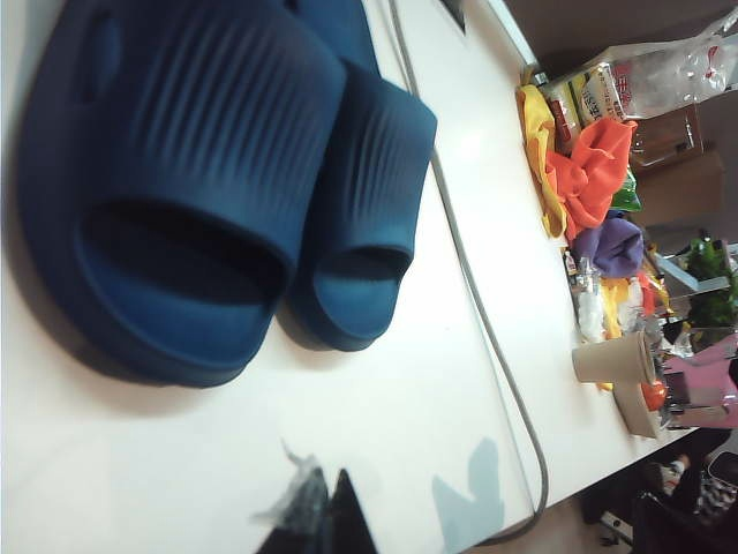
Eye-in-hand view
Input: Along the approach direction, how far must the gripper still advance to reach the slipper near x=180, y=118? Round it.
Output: 13 cm
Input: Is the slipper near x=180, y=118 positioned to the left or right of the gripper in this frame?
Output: left
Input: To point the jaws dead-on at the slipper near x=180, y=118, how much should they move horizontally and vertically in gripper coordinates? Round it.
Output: left: 6 cm; up: 4 cm
